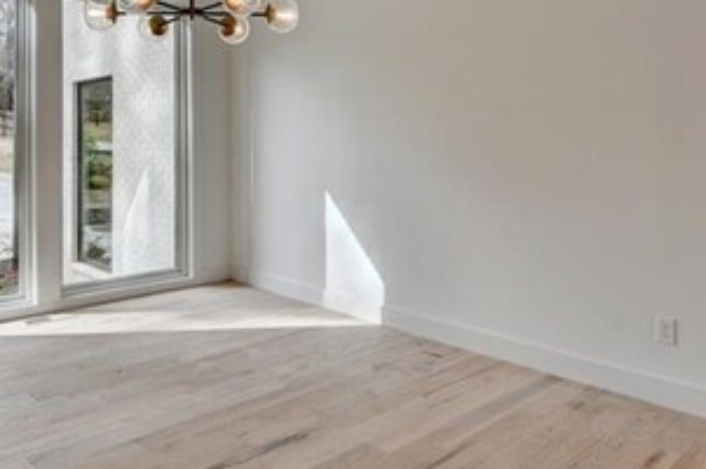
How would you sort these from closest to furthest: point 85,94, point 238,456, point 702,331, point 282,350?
point 238,456 → point 702,331 → point 282,350 → point 85,94

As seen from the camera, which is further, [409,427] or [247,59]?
[247,59]

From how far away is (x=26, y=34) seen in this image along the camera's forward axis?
4.03m

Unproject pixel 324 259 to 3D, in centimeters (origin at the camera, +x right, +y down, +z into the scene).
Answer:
(-23, 16, 475)

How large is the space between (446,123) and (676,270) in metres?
1.39

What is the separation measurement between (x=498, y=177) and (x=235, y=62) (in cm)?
258

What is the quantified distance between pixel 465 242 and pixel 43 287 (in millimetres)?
2800

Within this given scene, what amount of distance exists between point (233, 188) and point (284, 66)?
119 centimetres

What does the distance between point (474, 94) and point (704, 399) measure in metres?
1.79

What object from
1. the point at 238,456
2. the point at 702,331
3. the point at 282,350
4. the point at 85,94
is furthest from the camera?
the point at 85,94

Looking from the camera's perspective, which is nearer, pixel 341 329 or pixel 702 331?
pixel 702 331

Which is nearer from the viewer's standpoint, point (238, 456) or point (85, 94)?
point (238, 456)

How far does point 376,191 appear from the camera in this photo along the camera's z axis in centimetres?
434

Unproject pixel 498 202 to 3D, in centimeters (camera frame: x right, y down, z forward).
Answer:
(78, -20, 375)

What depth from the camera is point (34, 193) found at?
414 centimetres

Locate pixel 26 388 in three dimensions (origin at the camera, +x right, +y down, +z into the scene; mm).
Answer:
(-1613, 750, 3131)

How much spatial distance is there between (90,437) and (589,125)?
2723mm

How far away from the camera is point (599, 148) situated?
132 inches

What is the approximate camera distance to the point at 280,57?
15.9 ft

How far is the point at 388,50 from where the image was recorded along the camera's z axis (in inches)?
163

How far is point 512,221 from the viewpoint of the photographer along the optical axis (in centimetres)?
371

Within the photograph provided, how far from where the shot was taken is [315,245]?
15.8 ft

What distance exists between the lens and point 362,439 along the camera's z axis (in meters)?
2.81
